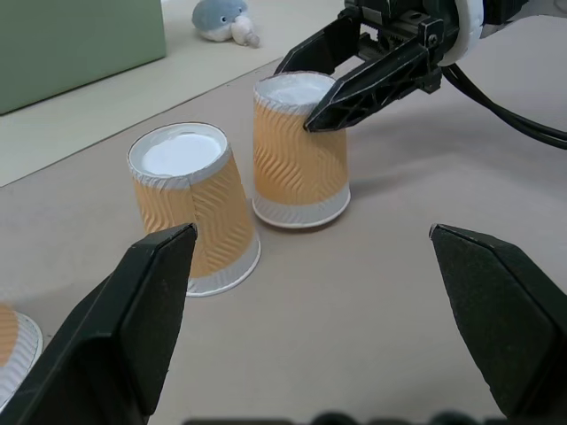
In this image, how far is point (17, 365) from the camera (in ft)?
0.57

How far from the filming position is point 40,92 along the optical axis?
397 millimetres

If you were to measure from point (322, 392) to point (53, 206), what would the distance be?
24.3cm

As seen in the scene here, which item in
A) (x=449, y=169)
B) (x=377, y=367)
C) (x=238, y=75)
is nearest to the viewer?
(x=377, y=367)

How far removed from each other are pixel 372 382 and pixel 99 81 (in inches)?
18.23

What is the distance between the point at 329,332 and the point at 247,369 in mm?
47

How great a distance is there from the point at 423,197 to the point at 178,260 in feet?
0.73

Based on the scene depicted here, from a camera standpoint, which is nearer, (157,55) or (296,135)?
(296,135)

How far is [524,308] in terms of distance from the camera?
0.07 meters

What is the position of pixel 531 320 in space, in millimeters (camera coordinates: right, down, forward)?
(45, 20, 63)

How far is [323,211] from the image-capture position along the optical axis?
0.776 feet

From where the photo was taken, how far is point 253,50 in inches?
19.79

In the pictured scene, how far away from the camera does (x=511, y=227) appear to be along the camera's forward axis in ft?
0.78

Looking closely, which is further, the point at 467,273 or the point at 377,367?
the point at 377,367

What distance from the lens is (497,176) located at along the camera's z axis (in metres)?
0.28

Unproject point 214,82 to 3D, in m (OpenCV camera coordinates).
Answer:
(-0.084, -0.159, 0.426)

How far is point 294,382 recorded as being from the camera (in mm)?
171

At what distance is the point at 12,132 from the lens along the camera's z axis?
35.8 centimetres

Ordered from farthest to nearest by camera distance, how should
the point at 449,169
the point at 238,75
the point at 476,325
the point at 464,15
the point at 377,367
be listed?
the point at 238,75, the point at 449,169, the point at 464,15, the point at 377,367, the point at 476,325

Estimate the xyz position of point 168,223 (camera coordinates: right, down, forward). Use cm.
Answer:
(-5.8, 0.5, 17.7)

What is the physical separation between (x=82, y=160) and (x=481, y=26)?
32.9cm

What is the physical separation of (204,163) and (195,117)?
213 mm

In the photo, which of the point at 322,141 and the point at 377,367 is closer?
the point at 377,367
